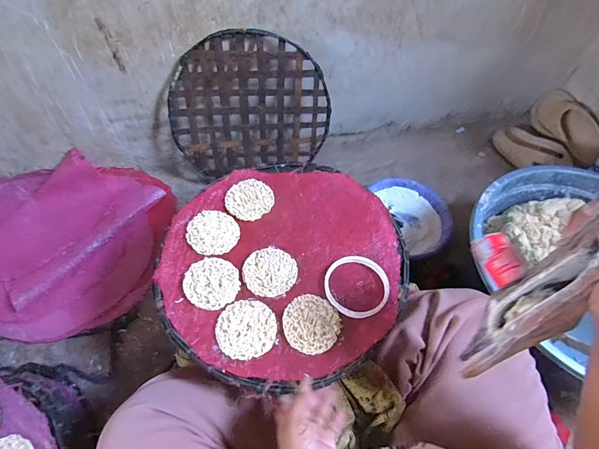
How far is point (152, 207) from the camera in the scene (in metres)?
0.785

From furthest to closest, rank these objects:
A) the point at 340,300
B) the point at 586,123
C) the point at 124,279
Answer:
1. the point at 586,123
2. the point at 124,279
3. the point at 340,300

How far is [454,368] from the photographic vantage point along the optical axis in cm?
44.7

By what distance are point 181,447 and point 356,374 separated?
0.765 feet

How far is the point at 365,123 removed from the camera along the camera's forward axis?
881mm

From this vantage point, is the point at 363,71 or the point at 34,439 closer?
the point at 34,439

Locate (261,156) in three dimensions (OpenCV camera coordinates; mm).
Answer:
(-90, -162, 809)

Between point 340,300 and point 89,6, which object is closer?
point 340,300

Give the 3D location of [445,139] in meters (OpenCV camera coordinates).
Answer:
(0.393, -0.229, 0.919)

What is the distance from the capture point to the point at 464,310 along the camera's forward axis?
0.458 metres

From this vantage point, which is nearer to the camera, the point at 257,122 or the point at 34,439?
the point at 34,439

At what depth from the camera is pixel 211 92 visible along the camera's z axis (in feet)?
2.296

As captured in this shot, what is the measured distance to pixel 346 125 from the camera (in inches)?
34.11

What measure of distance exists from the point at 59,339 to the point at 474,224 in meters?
0.784

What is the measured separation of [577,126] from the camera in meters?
0.875

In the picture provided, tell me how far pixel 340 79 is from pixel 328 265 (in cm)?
47.0

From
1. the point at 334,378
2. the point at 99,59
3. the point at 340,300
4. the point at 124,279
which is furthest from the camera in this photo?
the point at 124,279

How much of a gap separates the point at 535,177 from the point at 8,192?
1.118m

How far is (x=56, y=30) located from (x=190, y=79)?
0.218m

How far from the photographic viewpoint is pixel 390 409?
458 mm

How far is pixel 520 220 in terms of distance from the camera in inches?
25.69

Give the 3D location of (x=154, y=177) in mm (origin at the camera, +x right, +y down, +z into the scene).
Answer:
(-358, -115, 842)

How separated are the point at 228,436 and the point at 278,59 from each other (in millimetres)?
641
